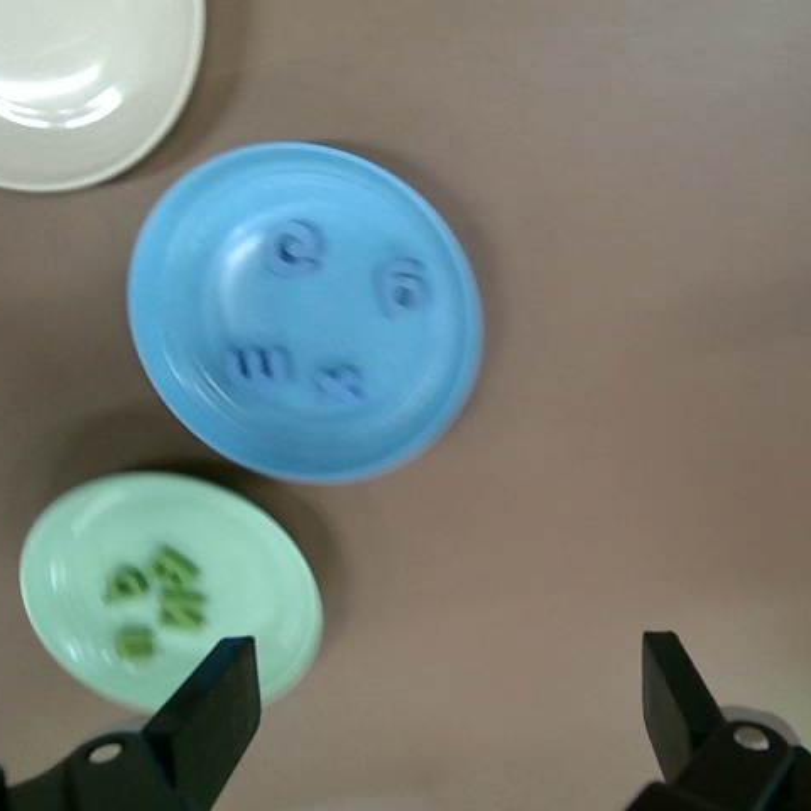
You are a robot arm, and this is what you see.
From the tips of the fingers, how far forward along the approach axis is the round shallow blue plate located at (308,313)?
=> about 241 millimeters
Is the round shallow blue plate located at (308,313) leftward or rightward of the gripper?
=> left
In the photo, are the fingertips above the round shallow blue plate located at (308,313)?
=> no
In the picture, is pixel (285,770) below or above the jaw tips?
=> below
